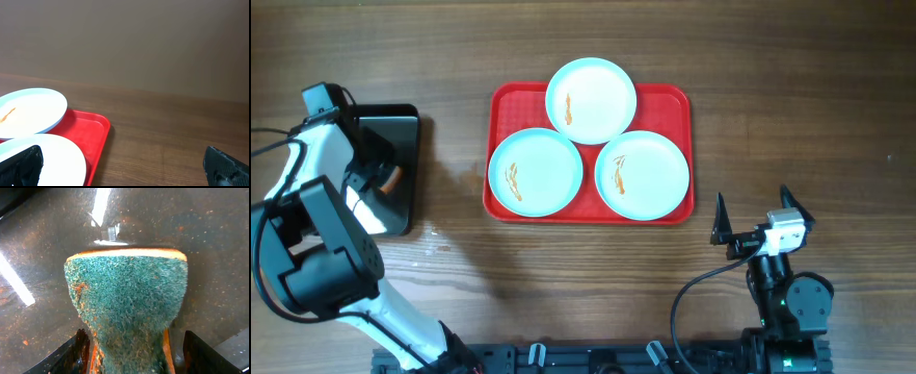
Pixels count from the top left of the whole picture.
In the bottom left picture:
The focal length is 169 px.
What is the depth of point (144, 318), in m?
0.080
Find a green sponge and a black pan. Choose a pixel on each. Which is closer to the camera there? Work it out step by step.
Green sponge: pixel (125, 301), depth ≈ 7.8 cm
Black pan: pixel (240, 249), depth ≈ 10.6 cm
Depths: 7.8 < 10.6
Closer: green sponge
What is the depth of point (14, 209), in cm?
9.5
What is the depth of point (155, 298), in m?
0.078
